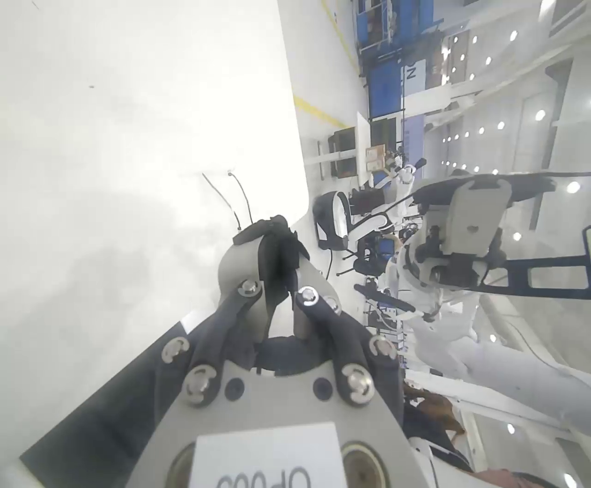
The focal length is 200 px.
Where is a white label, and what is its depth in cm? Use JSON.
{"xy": [298, 456], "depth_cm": 4.7}
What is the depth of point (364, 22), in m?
4.01
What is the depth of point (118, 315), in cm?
18.6
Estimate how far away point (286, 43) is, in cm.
189.0
